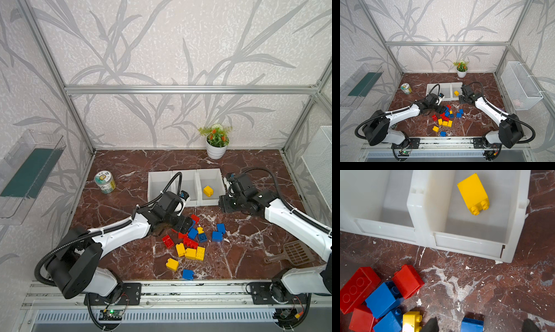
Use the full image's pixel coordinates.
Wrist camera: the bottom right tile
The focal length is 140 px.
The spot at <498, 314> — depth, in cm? 20.4
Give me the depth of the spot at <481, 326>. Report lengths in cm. 19.6
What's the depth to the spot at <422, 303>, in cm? 24.6
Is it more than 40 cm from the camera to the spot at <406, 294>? nope
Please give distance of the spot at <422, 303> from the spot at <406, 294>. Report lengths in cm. 3.0
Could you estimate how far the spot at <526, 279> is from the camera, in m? 0.192
